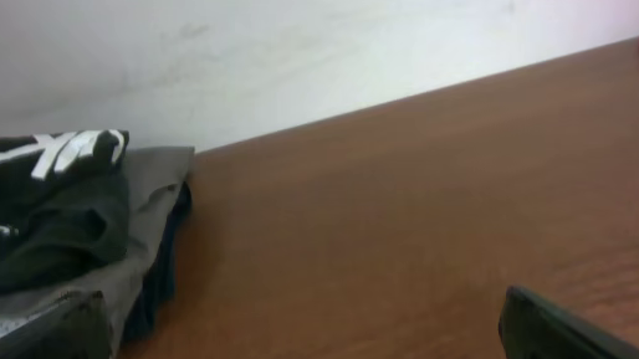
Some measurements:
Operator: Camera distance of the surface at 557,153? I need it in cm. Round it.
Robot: 43 cm
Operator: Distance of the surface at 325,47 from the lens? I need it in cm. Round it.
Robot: 57 cm
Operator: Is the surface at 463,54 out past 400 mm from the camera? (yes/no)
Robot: yes
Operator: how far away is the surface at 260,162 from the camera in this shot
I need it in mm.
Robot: 541 mm
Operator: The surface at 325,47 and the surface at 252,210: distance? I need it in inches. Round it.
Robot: 10 in
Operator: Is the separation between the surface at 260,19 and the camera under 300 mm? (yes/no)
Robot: no
